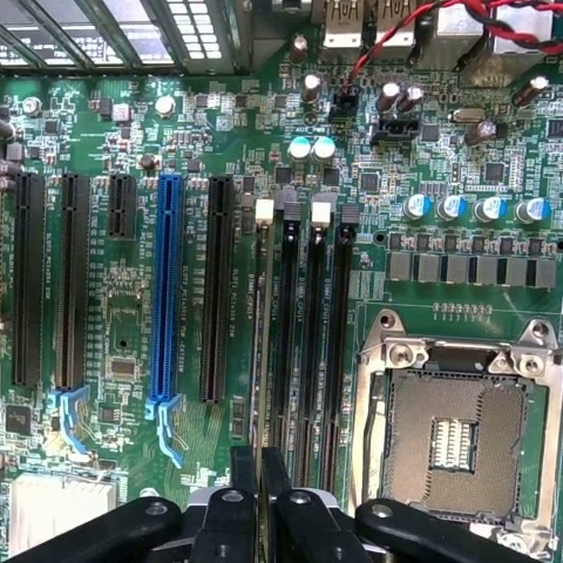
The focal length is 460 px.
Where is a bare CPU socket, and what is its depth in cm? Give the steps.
Location: (456, 434)
Edges: (355, 418), (559, 433)
Span in pixels = √((559 − 355)² + (433 − 418)²) = 205 px
Actual span ≈ 7.7 cm
Distance from the camera = focal length × actual span / span in pixels = 460 × 7.7 / 205 = 17.3 cm
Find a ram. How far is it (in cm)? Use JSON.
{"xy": [263, 351], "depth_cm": 18.6}
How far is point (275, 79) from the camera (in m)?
0.184
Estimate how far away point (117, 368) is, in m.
0.198
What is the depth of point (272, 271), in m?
0.186
